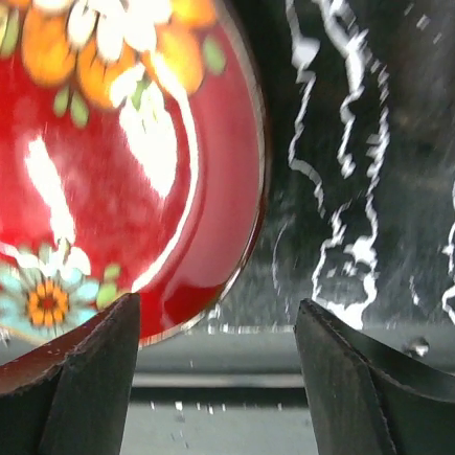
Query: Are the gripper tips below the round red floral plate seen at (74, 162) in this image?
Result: yes
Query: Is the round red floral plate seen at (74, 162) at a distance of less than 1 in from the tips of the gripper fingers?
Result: no
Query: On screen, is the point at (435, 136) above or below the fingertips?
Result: above
